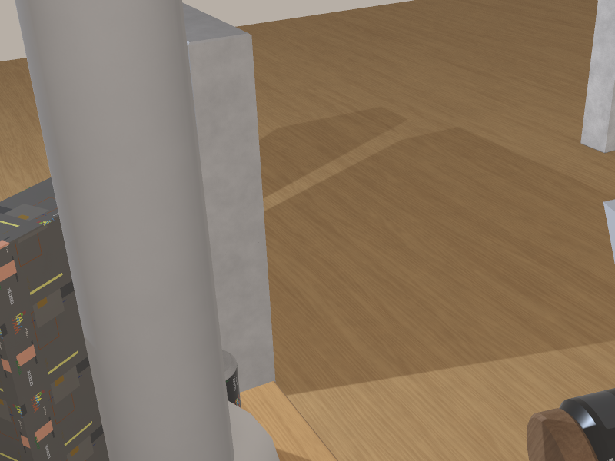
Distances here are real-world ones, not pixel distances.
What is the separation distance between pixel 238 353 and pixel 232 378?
1.116 meters

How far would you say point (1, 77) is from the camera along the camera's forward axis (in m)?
4.374

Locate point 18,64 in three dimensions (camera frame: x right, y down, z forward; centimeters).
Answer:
(-166.1, -95.1, 459.8)

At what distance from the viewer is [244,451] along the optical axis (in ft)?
1.816

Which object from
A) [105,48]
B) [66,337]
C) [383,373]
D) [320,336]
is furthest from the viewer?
[320,336]

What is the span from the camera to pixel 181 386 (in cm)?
46.9

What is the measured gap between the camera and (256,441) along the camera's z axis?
567 mm

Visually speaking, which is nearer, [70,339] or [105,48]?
[105,48]

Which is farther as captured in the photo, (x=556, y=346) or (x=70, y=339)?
(x=556, y=346)

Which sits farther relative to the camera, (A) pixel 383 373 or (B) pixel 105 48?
(A) pixel 383 373

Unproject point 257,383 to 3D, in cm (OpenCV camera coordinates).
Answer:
(-11.3, 34.9, 182.5)

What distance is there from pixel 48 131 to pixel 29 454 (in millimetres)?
267

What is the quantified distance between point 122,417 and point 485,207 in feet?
7.599

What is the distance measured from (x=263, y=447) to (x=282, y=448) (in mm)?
207

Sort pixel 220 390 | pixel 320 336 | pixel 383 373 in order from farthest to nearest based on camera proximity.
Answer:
pixel 320 336 → pixel 383 373 → pixel 220 390

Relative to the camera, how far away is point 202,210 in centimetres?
45.3

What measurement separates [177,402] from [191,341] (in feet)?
0.130

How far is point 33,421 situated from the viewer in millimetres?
555

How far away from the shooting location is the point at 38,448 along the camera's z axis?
564 mm

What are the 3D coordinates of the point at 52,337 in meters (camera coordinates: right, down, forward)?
(-0.177, 0.074, 0.556)

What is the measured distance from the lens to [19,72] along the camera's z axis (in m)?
4.446

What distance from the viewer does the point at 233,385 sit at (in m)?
0.666

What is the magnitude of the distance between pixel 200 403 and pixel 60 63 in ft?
0.710
